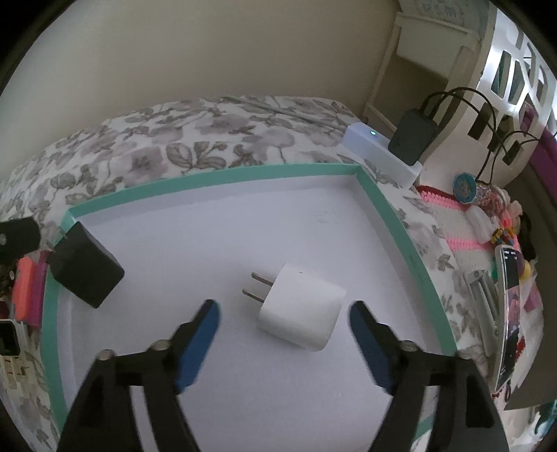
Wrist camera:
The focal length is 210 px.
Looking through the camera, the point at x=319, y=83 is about 37 centimetres away.
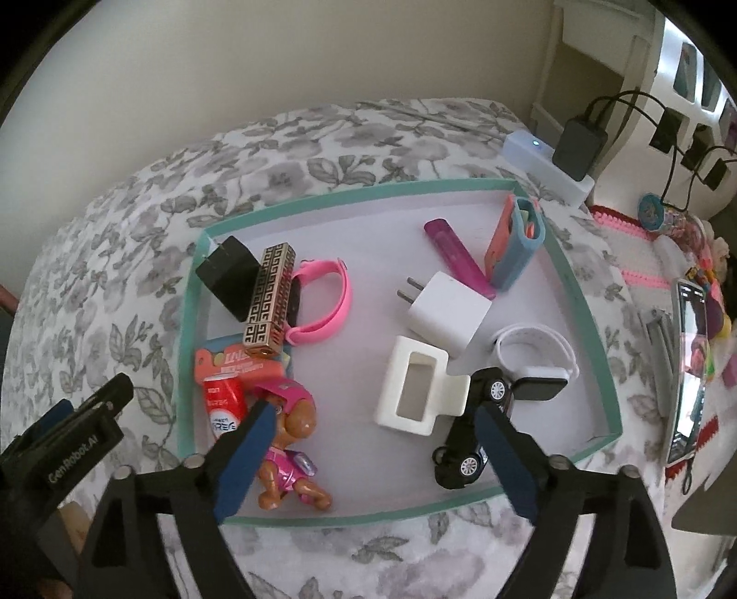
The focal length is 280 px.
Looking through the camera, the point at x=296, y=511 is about 15 centimetres away.
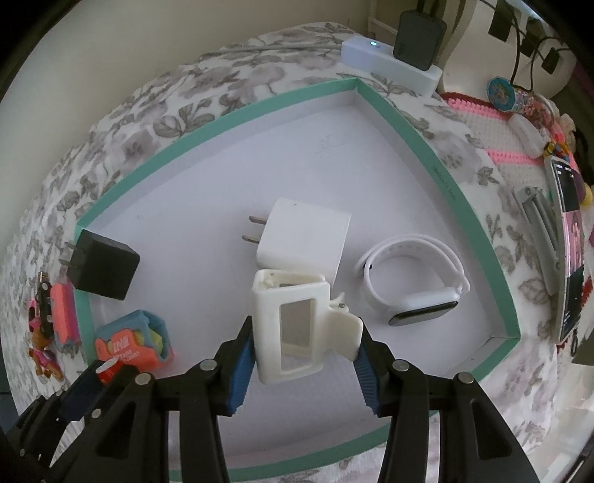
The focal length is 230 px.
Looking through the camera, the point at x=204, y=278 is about 14 centimetres away.
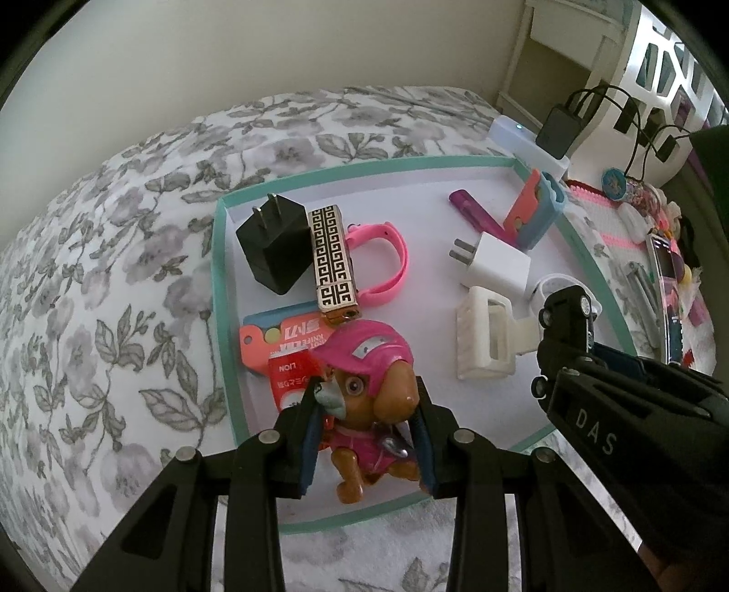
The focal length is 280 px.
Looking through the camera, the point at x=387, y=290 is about 17 centimetres away.
